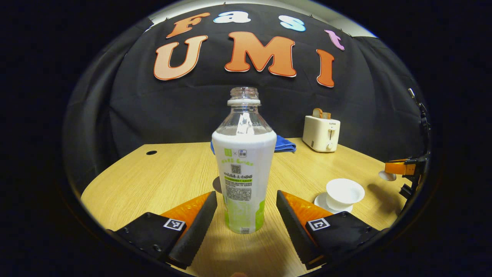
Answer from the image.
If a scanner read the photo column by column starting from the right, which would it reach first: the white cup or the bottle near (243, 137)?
The white cup.
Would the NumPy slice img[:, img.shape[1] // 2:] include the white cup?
Yes.
